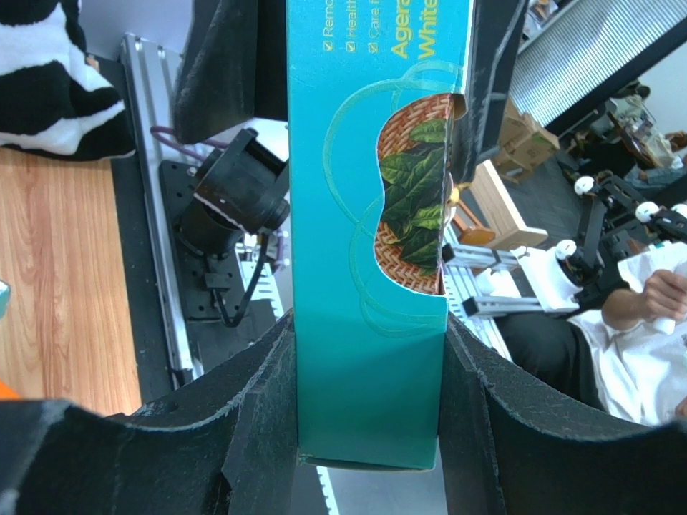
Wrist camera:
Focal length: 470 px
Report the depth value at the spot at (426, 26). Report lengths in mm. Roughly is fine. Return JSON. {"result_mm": 100}
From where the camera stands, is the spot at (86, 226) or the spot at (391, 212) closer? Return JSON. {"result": "spot at (391, 212)"}
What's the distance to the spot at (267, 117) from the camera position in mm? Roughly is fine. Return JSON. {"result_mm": 213}
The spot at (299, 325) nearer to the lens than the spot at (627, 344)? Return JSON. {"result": true}
